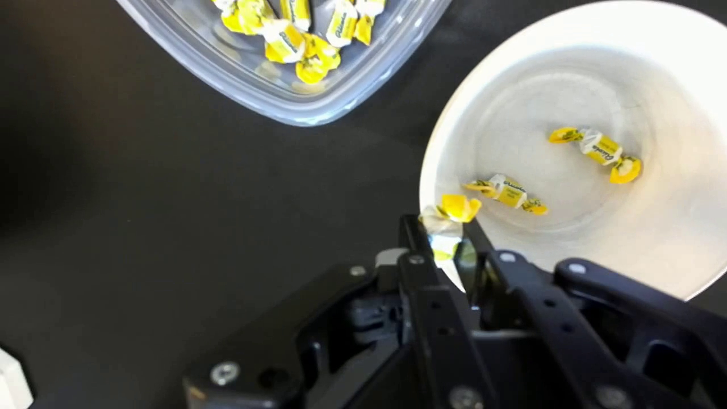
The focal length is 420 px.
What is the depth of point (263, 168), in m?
0.29
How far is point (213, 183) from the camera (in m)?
0.30
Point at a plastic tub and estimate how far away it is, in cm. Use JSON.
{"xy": [218, 53], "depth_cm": 22.5}
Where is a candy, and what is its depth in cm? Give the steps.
Location: (604, 151)
Opposite edges: (562, 128), (636, 177)
Apparent span = √((636 - 562)² + (177 - 128)²) = 89 px
Actual span ≈ 5.4 cm
Distance from the camera = focal length · actual span / apparent span = 420 · 5.4 / 89 = 25.5 cm
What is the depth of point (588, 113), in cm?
24.9
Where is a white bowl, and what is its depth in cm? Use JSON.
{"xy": [614, 67], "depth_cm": 21.9}
